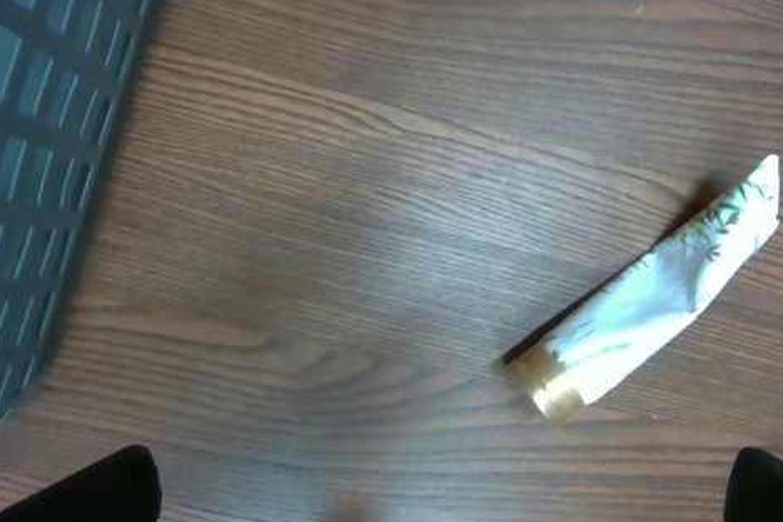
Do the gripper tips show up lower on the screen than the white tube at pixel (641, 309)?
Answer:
yes
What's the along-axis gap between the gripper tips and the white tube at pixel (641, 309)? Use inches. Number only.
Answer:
9.0
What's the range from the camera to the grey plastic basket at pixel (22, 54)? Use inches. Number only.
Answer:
7.9
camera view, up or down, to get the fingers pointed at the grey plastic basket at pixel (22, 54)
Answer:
up
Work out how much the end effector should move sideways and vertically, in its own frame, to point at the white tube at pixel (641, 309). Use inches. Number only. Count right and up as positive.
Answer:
[+5.1, -3.5]
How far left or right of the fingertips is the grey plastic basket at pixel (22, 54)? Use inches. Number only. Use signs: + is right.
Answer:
-6.1
